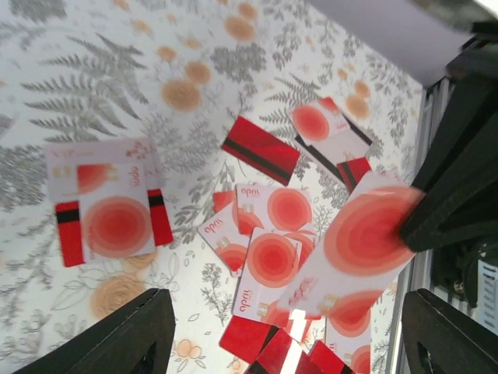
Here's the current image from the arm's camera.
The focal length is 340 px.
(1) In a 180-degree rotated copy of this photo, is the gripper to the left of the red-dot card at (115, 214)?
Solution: yes
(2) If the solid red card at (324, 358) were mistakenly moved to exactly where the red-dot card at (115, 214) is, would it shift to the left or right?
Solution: left
